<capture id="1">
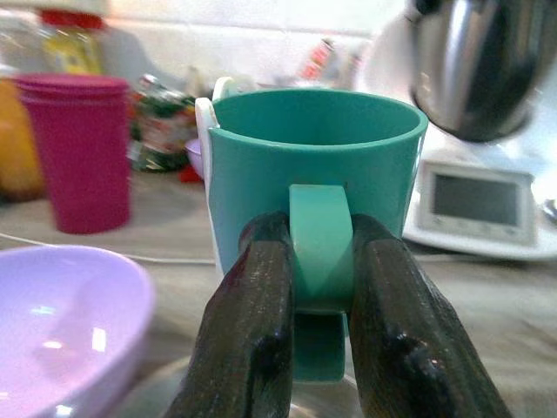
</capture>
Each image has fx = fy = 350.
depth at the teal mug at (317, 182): 9.6 cm.
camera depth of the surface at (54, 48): 63.2 cm.
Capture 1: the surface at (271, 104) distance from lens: 16.0 cm.
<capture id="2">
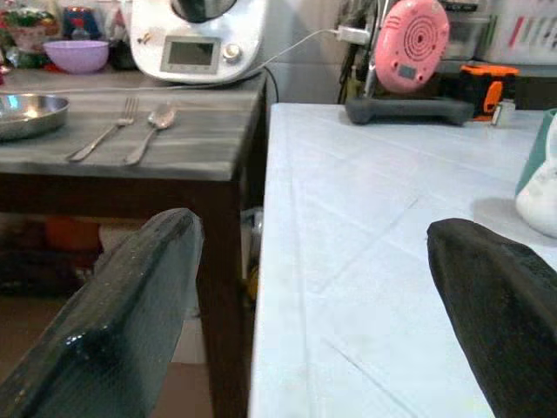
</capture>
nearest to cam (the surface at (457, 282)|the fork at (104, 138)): The surface at (457, 282).
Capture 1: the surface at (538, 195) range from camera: 38.9 cm.
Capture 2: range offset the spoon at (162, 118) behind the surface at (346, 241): 23.4 cm.
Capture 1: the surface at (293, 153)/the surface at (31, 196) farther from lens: The surface at (31, 196).
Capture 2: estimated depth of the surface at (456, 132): 56.1 cm.
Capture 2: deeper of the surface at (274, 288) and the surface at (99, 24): The surface at (99, 24).
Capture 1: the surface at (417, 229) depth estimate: 39.2 cm.
